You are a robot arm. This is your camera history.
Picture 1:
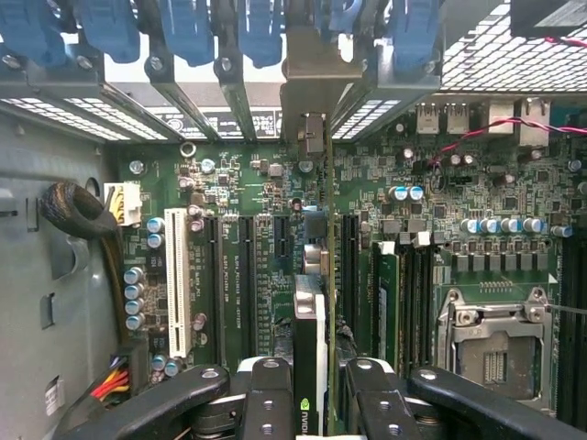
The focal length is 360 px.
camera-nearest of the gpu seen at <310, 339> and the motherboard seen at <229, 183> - The gpu
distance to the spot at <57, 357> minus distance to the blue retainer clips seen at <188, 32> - 70 mm
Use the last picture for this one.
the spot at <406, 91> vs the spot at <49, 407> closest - The spot at <406, 91>
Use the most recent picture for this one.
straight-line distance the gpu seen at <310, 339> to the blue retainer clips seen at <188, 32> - 99 mm
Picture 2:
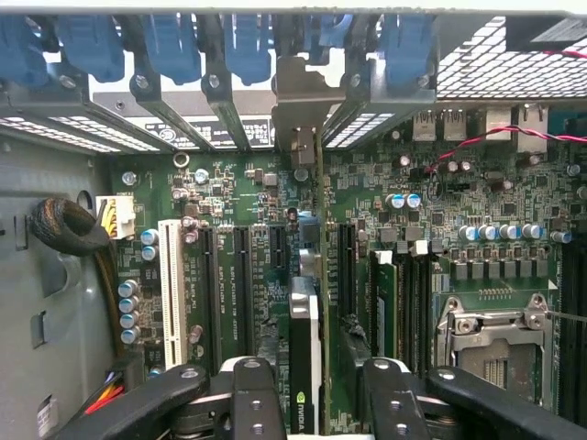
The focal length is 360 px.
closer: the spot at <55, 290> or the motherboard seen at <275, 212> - The spot at <55, 290>
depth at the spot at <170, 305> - 206 mm
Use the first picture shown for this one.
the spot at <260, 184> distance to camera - 217 mm
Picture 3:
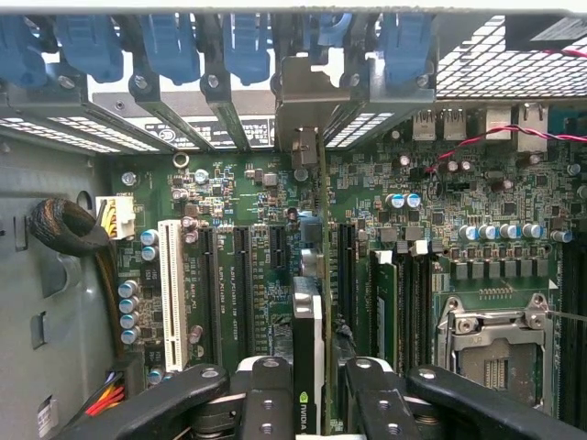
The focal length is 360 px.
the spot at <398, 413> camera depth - 80 mm
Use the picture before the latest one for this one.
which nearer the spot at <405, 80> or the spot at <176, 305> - The spot at <405, 80>
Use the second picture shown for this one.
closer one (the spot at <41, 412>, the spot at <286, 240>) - The spot at <41, 412>
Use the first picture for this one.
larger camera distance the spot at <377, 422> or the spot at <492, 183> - The spot at <492, 183>
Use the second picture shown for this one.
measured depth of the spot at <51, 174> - 164 mm
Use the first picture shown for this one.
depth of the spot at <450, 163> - 213 mm
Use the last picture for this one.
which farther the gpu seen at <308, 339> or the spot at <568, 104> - The spot at <568, 104>
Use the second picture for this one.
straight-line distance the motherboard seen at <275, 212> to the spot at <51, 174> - 114 mm
